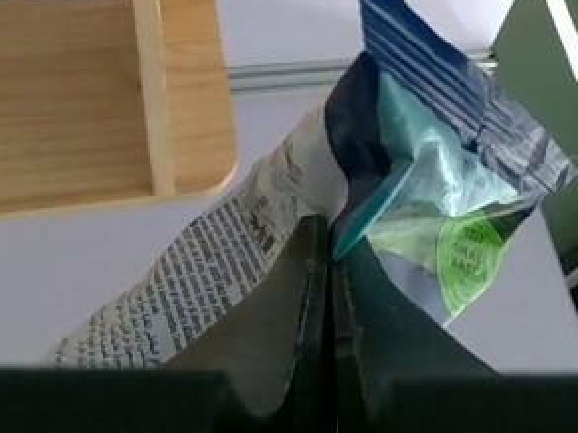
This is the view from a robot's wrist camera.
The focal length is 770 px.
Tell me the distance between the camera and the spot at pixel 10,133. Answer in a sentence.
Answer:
It's about 23.7 inches away.
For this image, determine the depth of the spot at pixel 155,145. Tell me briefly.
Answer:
About 20.7 inches from the camera.
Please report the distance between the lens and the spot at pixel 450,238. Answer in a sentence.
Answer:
I'd estimate 5.8 inches.
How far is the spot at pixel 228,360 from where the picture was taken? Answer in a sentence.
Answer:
The depth is 3.3 inches.
